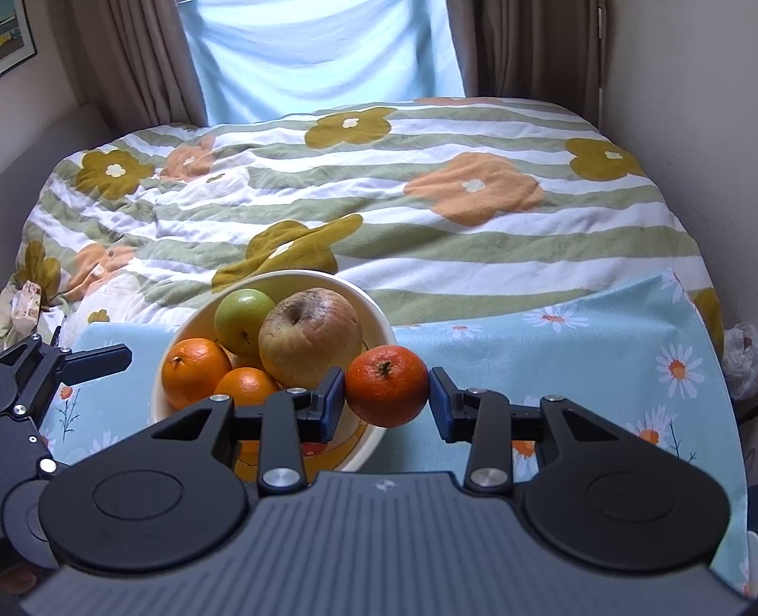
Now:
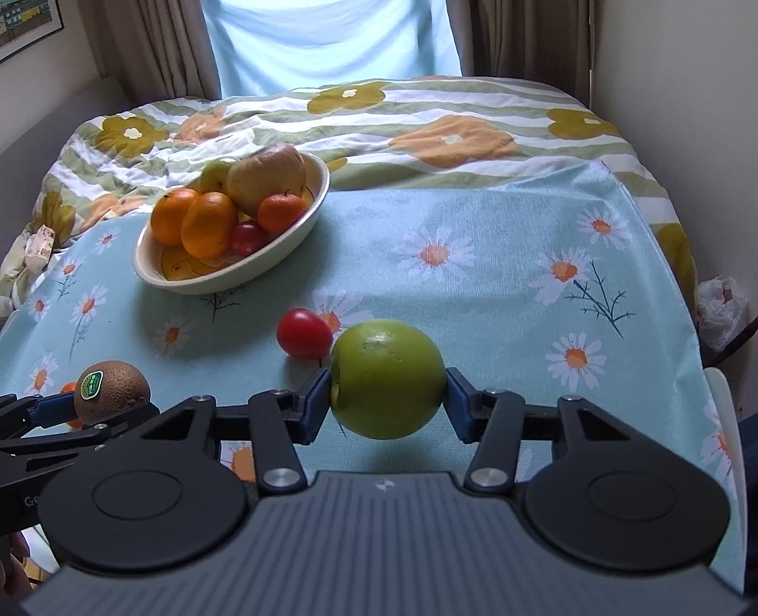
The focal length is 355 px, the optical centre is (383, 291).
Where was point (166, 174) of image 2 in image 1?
[155, 221]
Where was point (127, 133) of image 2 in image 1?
[109, 170]
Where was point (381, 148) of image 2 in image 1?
[396, 196]
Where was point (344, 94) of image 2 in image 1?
[344, 123]
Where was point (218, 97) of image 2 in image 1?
[205, 124]
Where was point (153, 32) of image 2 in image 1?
[131, 55]
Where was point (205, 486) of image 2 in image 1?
on the gripper
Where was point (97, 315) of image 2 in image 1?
hidden
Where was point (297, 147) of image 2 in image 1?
[300, 193]
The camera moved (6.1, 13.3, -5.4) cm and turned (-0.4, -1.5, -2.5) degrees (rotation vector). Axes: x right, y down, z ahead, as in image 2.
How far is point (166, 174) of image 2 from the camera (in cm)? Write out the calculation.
In image 1: (155, 221)
Lens distortion: too large to triangulate
Depth ≈ 92.8 cm
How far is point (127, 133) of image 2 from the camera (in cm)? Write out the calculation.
In image 1: (109, 170)
Lens distortion: too large to triangulate
Depth ≈ 99.9 cm
